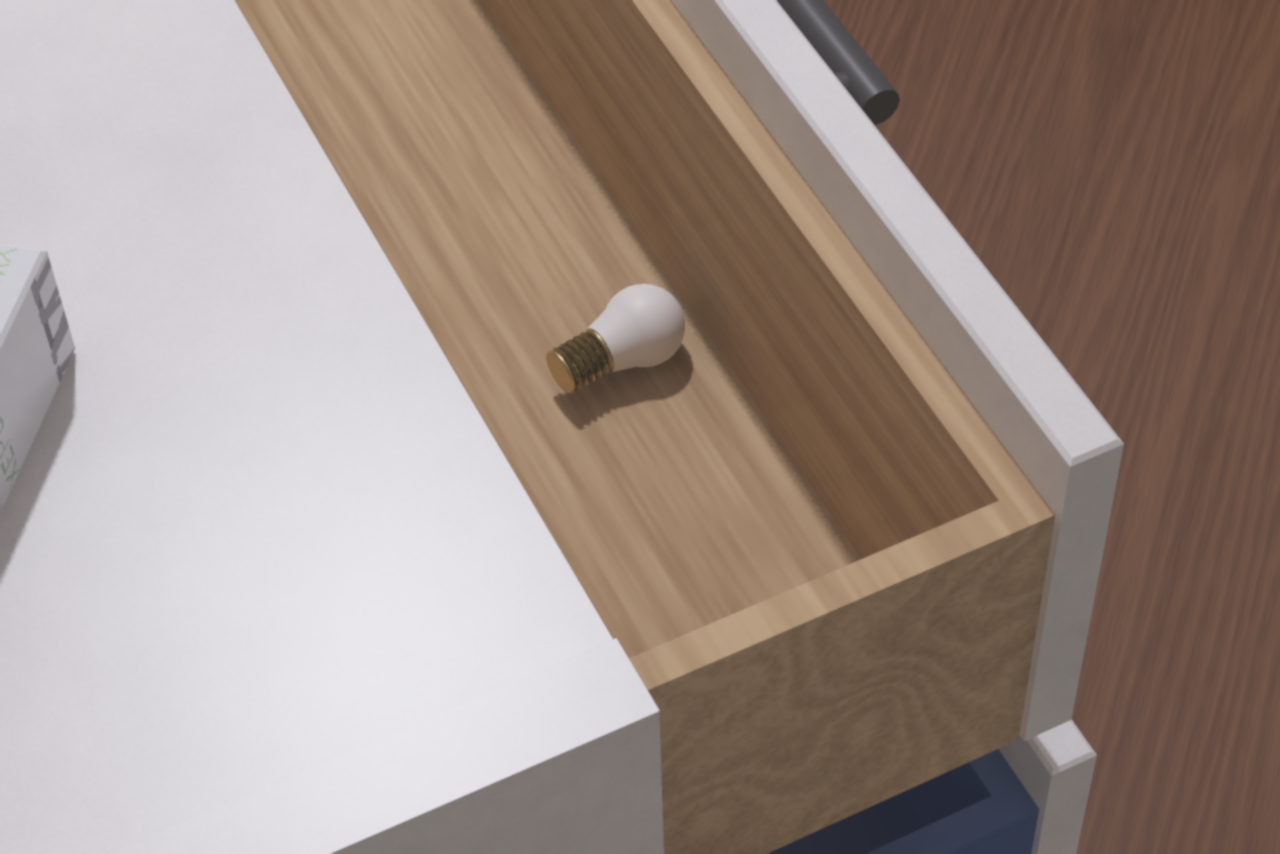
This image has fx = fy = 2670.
Question: Which object lies further away from the lens, the bulb @ x=621, y=338 or the spot at pixel x=1007, y=288?
Answer: the spot at pixel x=1007, y=288

Question: What's the depth to the spot at pixel x=874, y=258?
Answer: around 0.559 m

Question: What's the depth to the spot at pixel x=1108, y=536?
Answer: around 1.229 m

Question: For this image, is the spot at pixel x=638, y=591 less than 0.3 m away from the camera?
Answer: no

Question: In this picture, how far from the camera is the spot at pixel x=188, y=275?
Answer: around 0.516 m

Question: Can you tell if the spot at pixel x=97, y=20 is more than 0.25 m away from the camera?
Answer: yes

